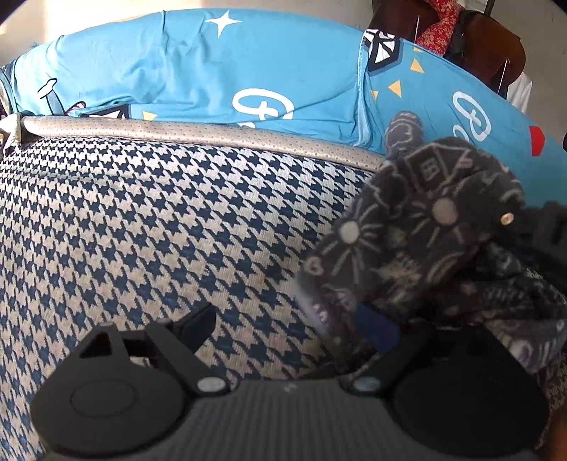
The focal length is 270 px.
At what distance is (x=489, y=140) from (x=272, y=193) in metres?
0.341

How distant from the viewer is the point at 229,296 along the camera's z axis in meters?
0.195

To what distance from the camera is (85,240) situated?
0.195 m

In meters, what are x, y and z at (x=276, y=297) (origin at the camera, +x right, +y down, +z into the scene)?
(-0.009, 0.041, 0.200)

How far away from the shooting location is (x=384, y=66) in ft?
0.849

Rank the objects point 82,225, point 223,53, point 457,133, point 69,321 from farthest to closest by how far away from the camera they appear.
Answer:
point 457,133 → point 223,53 → point 82,225 → point 69,321

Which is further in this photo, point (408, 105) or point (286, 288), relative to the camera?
point (408, 105)

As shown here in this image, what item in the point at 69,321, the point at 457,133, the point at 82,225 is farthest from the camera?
the point at 457,133

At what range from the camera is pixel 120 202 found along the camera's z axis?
225mm

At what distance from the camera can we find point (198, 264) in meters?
0.205

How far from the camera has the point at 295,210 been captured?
25.2cm

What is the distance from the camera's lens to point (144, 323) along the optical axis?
17.0 centimetres

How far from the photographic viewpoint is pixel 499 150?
0.972 ft

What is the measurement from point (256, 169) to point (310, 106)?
11.1 cm

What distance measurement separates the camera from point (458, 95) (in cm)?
26.5

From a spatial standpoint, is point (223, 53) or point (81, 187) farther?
point (223, 53)

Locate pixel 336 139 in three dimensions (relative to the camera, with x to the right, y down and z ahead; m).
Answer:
(0.062, -0.136, 0.318)

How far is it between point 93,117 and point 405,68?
443 millimetres

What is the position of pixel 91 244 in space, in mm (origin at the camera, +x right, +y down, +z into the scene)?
(-183, 0, 194)

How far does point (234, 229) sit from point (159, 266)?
73mm

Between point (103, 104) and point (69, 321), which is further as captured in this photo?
point (103, 104)

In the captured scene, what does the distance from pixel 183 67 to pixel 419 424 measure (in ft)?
1.263

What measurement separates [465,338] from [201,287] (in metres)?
0.178
